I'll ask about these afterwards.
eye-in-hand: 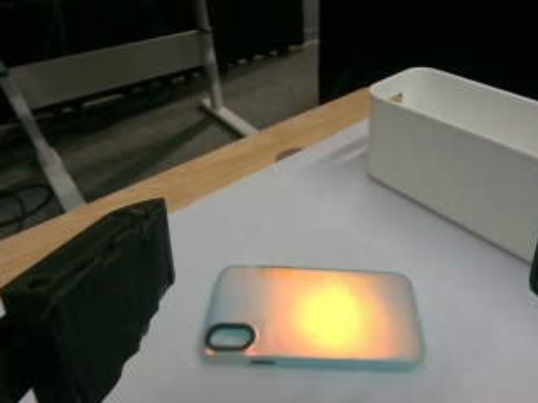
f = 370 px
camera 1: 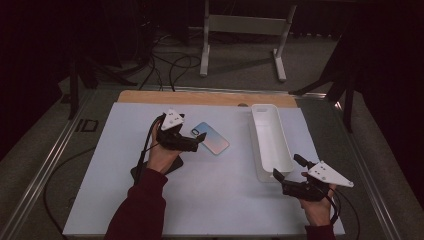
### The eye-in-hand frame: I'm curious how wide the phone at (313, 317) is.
Measured across, the phone at (313, 317) comes to 7.0 cm.

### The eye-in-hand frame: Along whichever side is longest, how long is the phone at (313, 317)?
Measured end to end, the phone at (313, 317) is approximately 14.6 cm.

